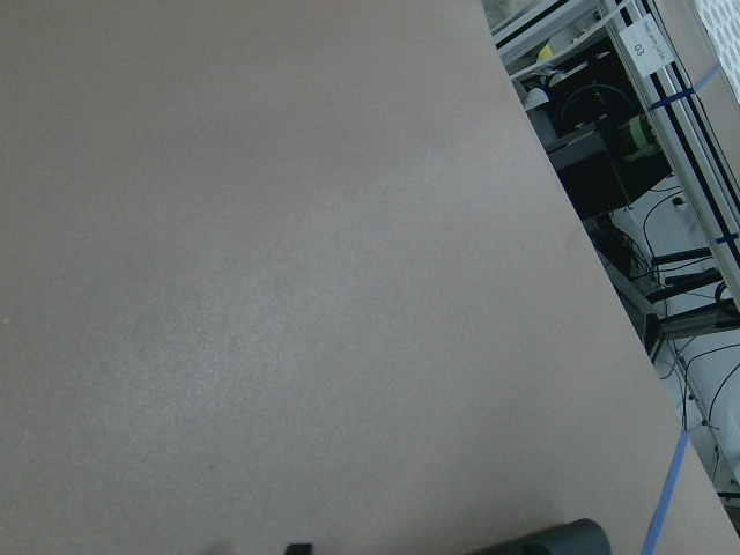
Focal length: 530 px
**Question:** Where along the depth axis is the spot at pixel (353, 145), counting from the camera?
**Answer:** approx. 25.1 centimeters

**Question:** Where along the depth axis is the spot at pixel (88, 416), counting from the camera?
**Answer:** approx. 15.1 centimeters

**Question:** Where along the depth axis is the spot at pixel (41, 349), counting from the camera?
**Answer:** approx. 14.7 centimeters

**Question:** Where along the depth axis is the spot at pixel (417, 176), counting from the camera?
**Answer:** approx. 27.6 centimeters

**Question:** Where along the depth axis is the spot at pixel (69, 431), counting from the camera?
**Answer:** approx. 14.7 centimeters

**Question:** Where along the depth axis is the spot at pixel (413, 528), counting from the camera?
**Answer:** approx. 21.6 centimeters

